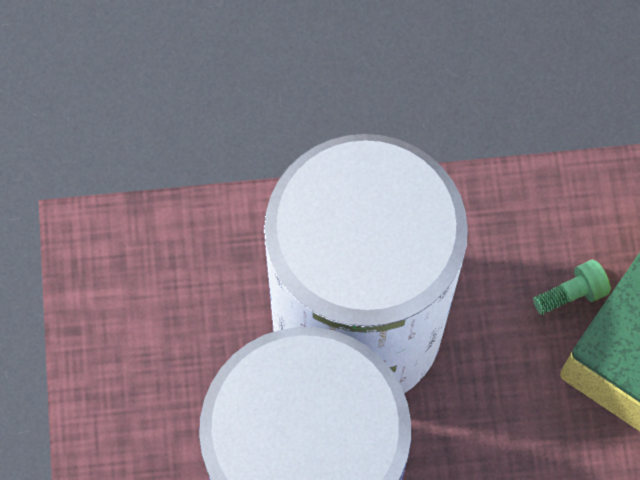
Need to know the nearer one: the can at (367,248) or the spot at (461,83).
A) the can at (367,248)
B) the spot at (461,83)
Answer: A
Need to know the nearer one: the spot at (368,345) or the spot at (206,229).
A) the spot at (206,229)
B) the spot at (368,345)
Answer: B
Need to know the nearer one: the spot at (323,314) or the bolt at (575,288).
A) the spot at (323,314)
B) the bolt at (575,288)
Answer: A
Need to know the nearer one: the spot at (415,409) or the spot at (310,431).
A) the spot at (310,431)
B) the spot at (415,409)
Answer: A
From where this photo was taken, how far away is the spot at (382,301)?
A) 38.3 inches
B) 20.0 inches
C) 73.2 inches
Answer: B
how far between the bolt at (575,288) and the can at (367,248)
A) 12.1 inches
B) 5.5 inches
Answer: B
what's the real distance the spot at (415,409) to the spot at (461,83)
A) 74.5 inches
B) 35.9 inches
Answer: B
